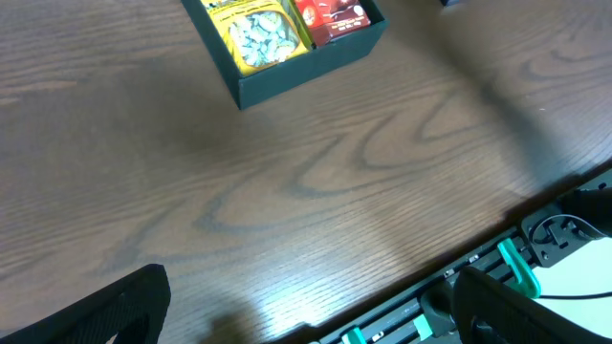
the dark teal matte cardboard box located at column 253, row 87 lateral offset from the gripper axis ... 6.2 cm left.
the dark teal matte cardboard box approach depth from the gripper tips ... 29.5 cm.
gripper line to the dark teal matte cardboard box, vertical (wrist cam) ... 0.3 cm up.
